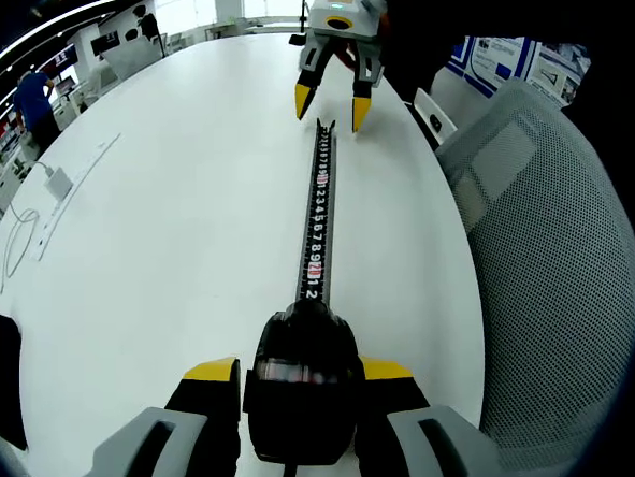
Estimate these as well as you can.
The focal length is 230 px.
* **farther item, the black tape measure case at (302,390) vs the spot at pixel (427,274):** The spot at pixel (427,274)
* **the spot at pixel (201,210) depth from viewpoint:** 20.9 cm
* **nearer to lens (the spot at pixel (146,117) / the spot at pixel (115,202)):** The spot at pixel (115,202)
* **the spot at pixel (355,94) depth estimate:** 23.4 cm
